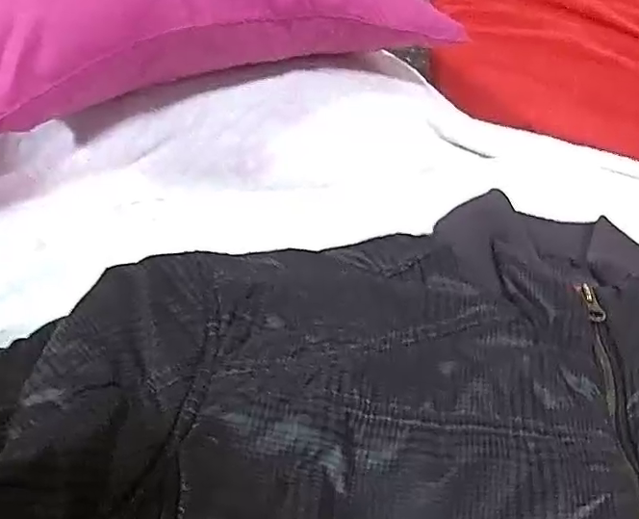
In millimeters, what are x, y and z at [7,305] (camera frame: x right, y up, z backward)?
(-169, -19, -291)

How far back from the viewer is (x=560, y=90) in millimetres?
659

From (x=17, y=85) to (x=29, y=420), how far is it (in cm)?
25.7

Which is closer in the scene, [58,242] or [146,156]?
[58,242]

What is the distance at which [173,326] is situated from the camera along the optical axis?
0.246 m

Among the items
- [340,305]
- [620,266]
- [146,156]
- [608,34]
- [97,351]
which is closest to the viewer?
[97,351]

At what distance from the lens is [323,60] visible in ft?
1.653

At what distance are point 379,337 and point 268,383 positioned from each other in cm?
6.0

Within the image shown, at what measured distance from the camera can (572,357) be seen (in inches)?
10.50

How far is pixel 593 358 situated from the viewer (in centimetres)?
26.9

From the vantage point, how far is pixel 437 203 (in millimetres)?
443

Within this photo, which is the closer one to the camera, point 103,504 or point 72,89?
point 103,504

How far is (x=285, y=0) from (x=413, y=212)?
0.593 feet

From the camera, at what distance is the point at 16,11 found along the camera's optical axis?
1.142 feet

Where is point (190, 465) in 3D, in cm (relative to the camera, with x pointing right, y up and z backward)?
(-4.5, -7.2, -19.4)

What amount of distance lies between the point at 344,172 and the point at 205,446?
30.4 centimetres

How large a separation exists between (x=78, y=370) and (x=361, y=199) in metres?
0.275

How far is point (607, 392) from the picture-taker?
9.90 inches

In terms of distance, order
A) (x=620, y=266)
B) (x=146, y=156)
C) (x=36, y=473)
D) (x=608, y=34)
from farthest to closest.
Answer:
(x=608, y=34) > (x=146, y=156) > (x=620, y=266) > (x=36, y=473)

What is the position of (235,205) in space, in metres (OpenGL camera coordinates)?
(-0.059, 0.039, -0.420)

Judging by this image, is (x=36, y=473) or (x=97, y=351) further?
(x=97, y=351)

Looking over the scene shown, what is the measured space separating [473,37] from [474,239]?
0.470m

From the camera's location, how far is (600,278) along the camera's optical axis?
0.331 m
